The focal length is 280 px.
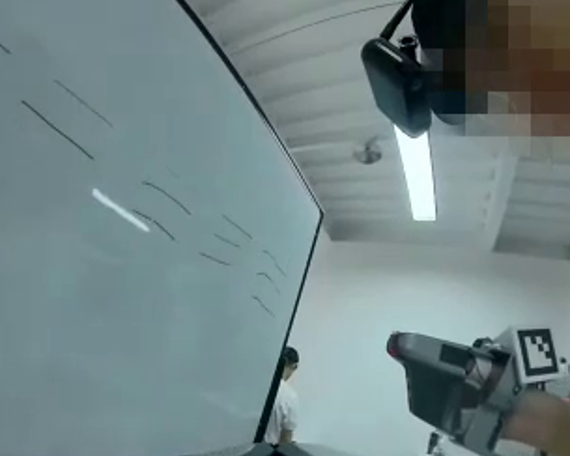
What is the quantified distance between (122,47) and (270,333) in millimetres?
800

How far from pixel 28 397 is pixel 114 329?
176mm

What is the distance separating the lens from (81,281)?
1.208ft

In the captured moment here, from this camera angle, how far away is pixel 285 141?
8.722ft

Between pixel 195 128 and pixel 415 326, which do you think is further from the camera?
pixel 415 326

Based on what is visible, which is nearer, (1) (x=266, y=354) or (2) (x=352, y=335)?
(1) (x=266, y=354)

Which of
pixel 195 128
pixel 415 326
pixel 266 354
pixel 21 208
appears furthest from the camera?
pixel 415 326

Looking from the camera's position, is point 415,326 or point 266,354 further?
point 415,326

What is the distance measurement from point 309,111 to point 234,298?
2.00 metres

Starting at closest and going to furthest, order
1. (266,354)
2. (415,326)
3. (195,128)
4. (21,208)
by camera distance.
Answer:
(21,208) < (195,128) < (266,354) < (415,326)

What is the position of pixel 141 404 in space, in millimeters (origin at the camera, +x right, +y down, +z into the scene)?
(-274, 326, 422)

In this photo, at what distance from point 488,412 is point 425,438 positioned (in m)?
2.45

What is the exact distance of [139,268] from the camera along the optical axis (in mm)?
462

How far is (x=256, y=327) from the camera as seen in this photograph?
0.76 meters

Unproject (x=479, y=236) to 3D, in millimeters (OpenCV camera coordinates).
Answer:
(2025, 10, 2705)

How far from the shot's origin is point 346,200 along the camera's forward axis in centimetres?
315.4

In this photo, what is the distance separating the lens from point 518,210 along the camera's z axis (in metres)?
2.31

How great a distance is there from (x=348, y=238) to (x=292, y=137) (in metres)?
1.44

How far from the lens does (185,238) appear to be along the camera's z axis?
561 millimetres

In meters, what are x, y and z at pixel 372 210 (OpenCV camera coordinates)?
(0.968, -0.213, 3.133)

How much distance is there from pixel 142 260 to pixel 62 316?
0.17 meters

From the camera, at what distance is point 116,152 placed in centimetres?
43.8

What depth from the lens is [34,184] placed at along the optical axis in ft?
1.05
